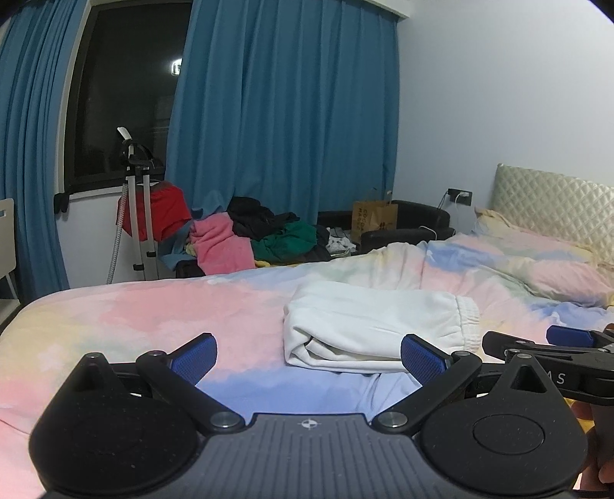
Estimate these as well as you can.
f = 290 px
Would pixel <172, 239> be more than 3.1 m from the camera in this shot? no
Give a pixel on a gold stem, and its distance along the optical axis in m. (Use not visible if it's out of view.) not visible
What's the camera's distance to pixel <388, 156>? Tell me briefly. 2.05 m from the camera.
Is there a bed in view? yes
